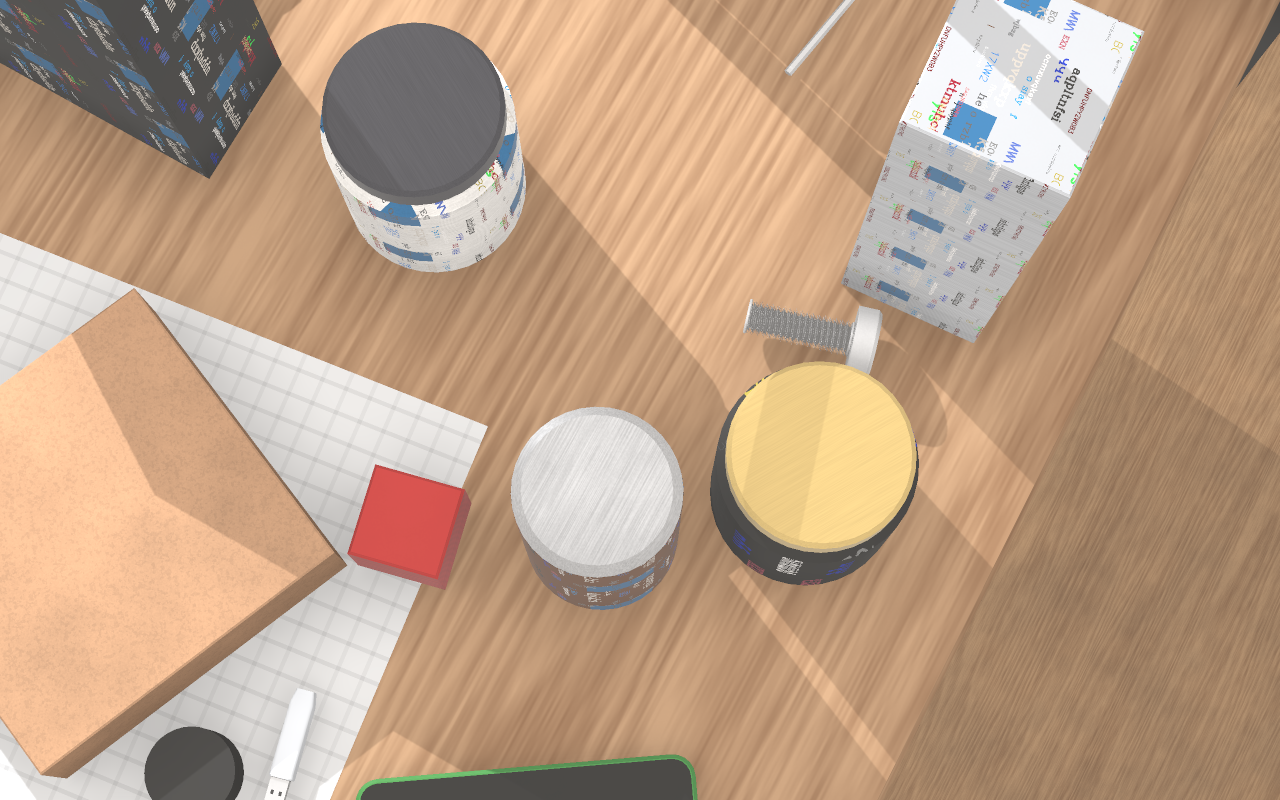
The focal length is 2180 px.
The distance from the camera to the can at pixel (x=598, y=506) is 82.7 centimetres.
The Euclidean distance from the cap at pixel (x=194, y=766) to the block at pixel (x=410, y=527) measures 13.4 centimetres.
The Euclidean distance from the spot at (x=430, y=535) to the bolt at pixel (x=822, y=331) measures 19.1 centimetres.
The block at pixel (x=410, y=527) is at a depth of 90.8 centimetres.
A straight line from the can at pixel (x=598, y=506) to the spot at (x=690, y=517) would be 12.9 centimetres long.
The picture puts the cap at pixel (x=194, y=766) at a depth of 90.6 centimetres.
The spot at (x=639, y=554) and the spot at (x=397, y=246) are 19.4 centimetres apart.
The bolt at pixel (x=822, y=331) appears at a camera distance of 94.5 centimetres.
